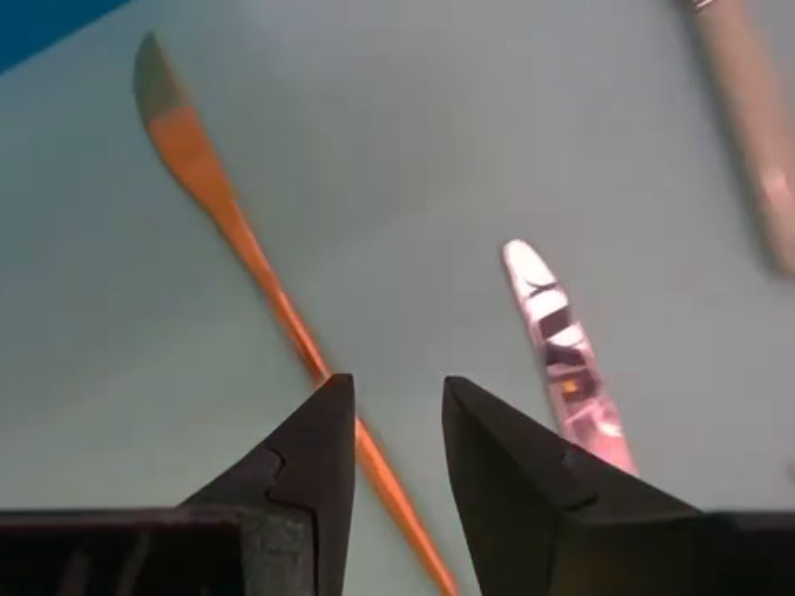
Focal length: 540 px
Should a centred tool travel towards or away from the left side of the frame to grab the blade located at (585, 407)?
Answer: away from
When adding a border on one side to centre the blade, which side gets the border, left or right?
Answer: right
